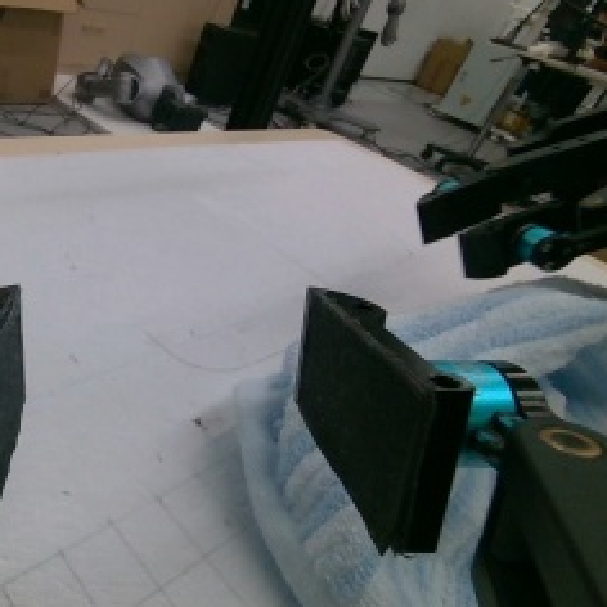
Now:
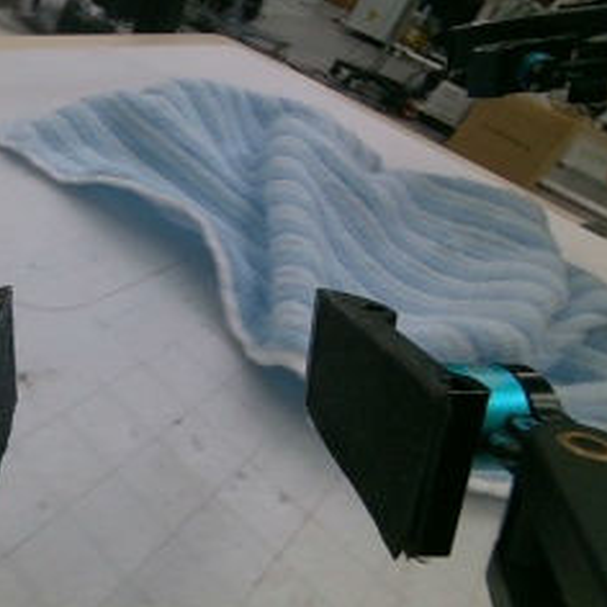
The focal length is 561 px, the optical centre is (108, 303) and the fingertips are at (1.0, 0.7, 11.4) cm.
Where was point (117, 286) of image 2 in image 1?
[265, 355]
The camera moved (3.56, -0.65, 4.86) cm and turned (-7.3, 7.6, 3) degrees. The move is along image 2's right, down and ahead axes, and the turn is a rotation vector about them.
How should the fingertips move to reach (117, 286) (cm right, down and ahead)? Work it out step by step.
Match in image 1: (265, 355)
Lens distortion: small
Corrected for the turn = (265, 355) rotated by (7.3, -7.6, -3) degrees = (187, 277)
Parallax in x = 187 − 117 = 70 px
Pixels from centre = 187 − 108 = 79 px
Depth = (focal length × move right − pixels from centre × move ahead) ÷ parallax = (561 × 3.56 − 79 × 4.86) ÷ 70 = (1997.16 − 383.94) ÷ 70 = 1613.22 ÷ 70 = 23.0 cm
Right of the camera = (x − centre x) × depth ÷ focal length = (117 − 108) × 23.0 ÷ 561 = 0.4 cm
Down from the camera = (y − centre y) × depth ÷ focal length = (286 − 303) × 23.0 ÷ 561 = -0.7 cm
From the fingertips = (right, down, depth) − fingertips = (0.4, -0.7, 23.0) − (1.0, 0.7, 11.4) = (-0.6, -1.4, 11.6) cm
Would the fingertips close on that exact spot? no
